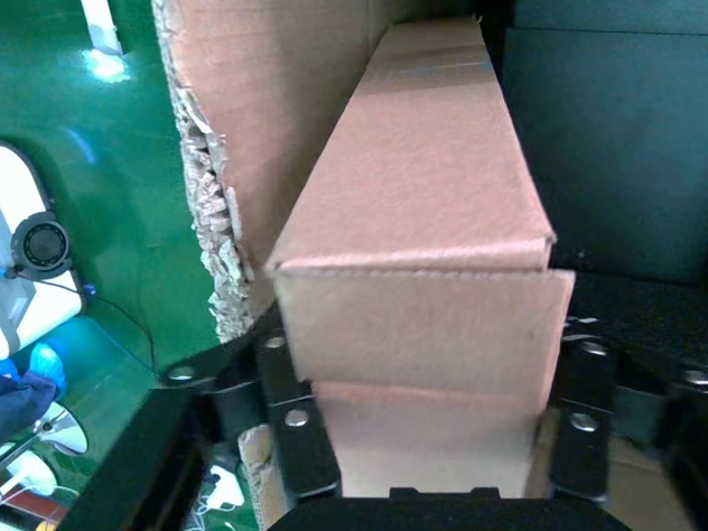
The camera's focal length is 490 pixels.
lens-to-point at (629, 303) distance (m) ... 0.34
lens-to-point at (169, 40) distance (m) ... 0.14
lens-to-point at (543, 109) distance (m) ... 0.33
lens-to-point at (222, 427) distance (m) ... 0.12
